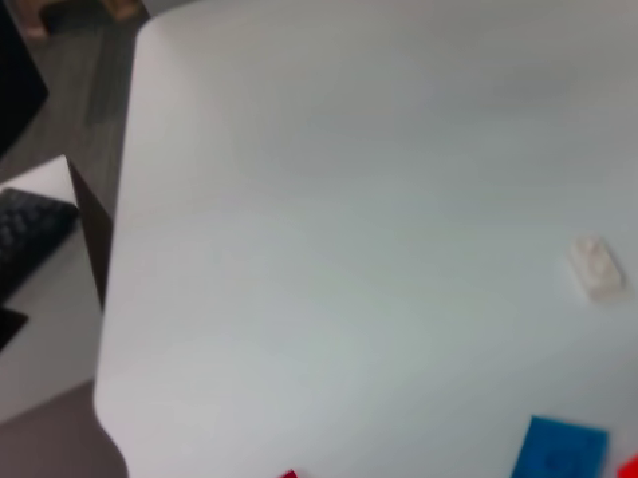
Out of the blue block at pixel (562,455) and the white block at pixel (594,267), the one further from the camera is the white block.
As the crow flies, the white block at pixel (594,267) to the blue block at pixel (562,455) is 4 inches.
